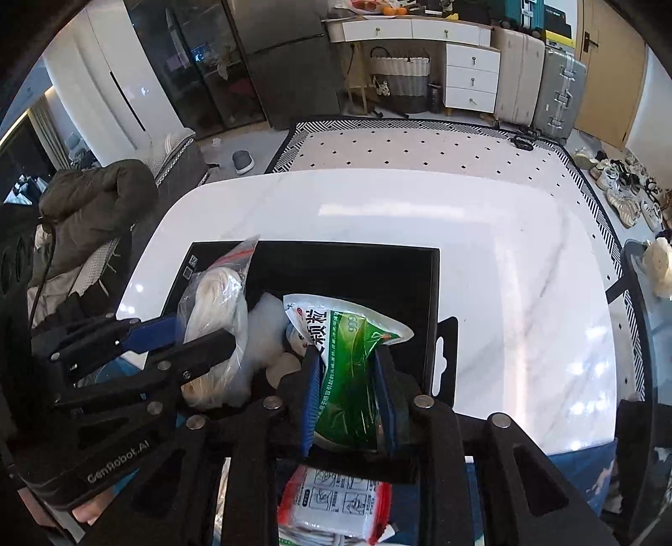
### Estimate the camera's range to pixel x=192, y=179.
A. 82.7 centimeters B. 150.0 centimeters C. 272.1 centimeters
A.

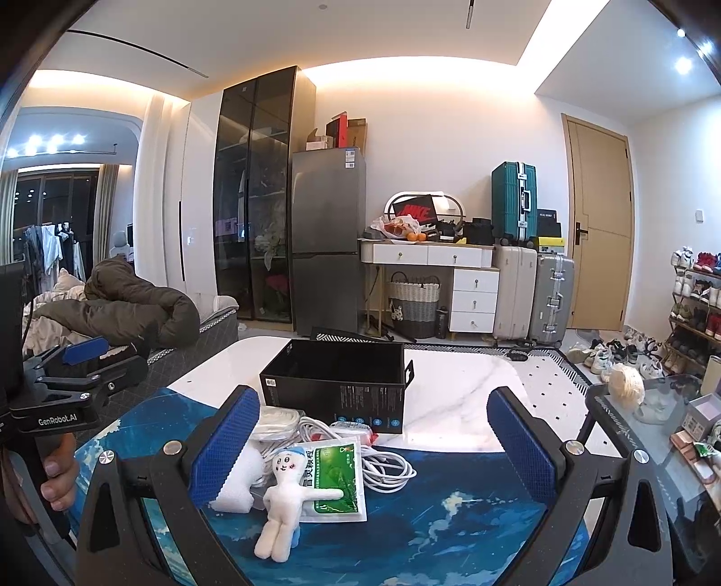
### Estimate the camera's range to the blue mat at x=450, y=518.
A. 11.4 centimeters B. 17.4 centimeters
B.

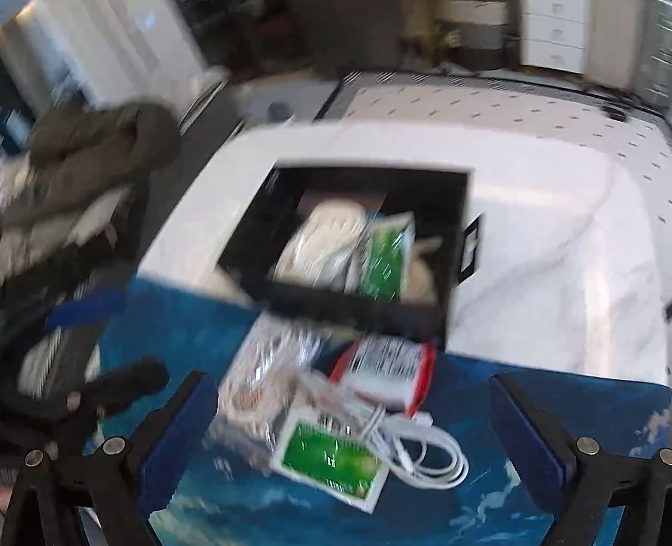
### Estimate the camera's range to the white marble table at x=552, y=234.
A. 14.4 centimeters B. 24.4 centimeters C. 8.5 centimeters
B.

